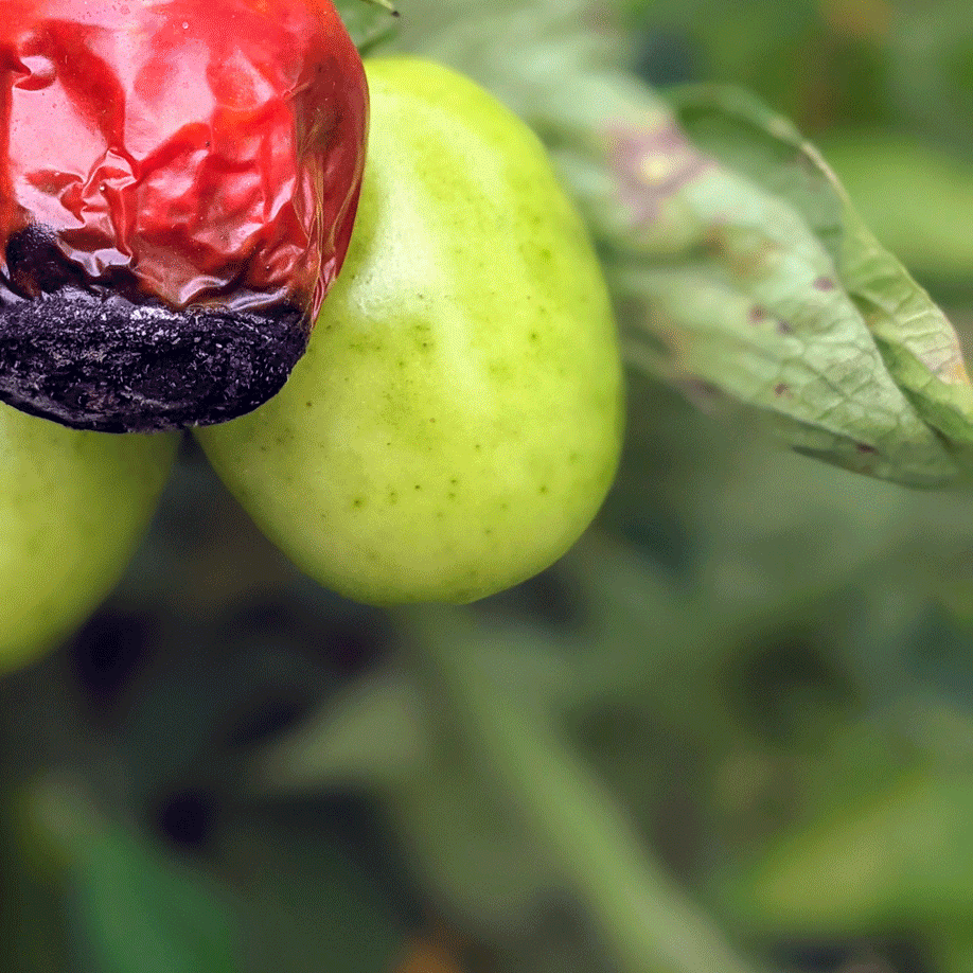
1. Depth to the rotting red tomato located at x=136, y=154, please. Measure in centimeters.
19.8 centimeters
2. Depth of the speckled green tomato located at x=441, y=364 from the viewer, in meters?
0.224 meters
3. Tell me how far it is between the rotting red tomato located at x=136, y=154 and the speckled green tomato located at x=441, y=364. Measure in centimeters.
4.2 centimeters
